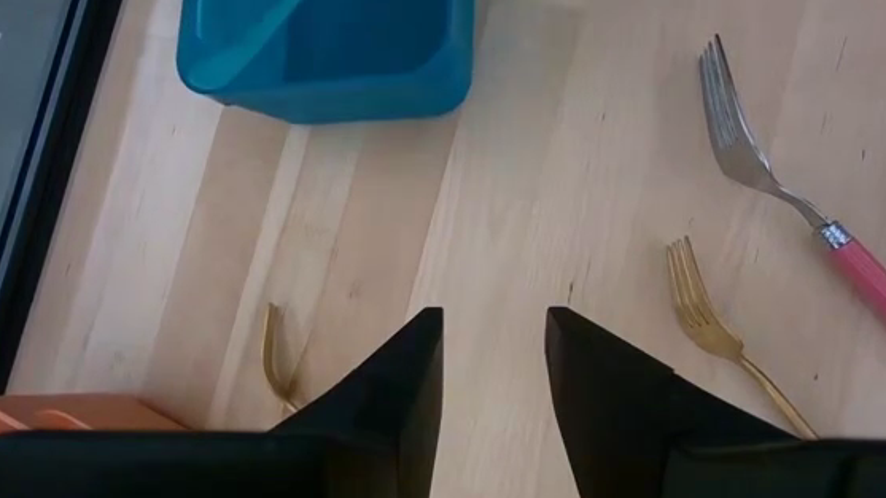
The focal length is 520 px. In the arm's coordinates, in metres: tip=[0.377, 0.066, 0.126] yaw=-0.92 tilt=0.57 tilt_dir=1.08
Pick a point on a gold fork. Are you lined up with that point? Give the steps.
Gold fork: pixel (707, 333)
Spot straight below the gripper: (544, 324)
Gap right in the picture: about 0.068 m
Gap up in the picture: about -0.004 m
Picture right, in the arm's axes = (cos(yaw), sin(yaw)) = (cos(-0.92), sin(-0.92)) = (0.606, -0.796)
Picture up, in the arm's axes = (-sin(yaw), cos(yaw)) = (0.796, 0.606)
Move = gap right * picture right + gap up * picture up = 0.068 * (0.606, -0.796) + (-0.004) * (0.796, 0.606) = (0.038, -0.057) m
New position = tip + move = (0.377, 0.066) + (0.038, -0.057) = (0.415, 0.009) m
Distance to move = sqrt(0.038^2 + (-0.057)^2) = 0.069 m
Lined up (within 0.02 m)? 0.069 >= 0.02, so no
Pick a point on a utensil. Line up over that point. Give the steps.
Utensil: pixel (743, 161)
Spot straight below the gripper: (544, 324)
Gap right in the picture: about 0.086 m
Gap up in the picture: about 0.067 m
Picture right, in the arm's axes = (cos(yaw), sin(yaw)) = (cos(-0.92), sin(-0.92)) = (0.606, -0.796)
Picture up, in the arm's axes = (-sin(yaw), cos(yaw)) = (0.796, 0.606)
Move = gap right * picture right + gap up * picture up = 0.086 * (0.606, -0.796) + 0.067 * (0.796, 0.606) = (0.105, -0.028) m
New position = tip + move = (0.377, 0.066) + (0.105, -0.028) = (0.482, 0.038) m
Distance to move = sqrt(0.105^2 + (-0.028)^2) = 0.109 m
Lined up before moving (within 0.02 m)? 0.109 >= 0.02, so no
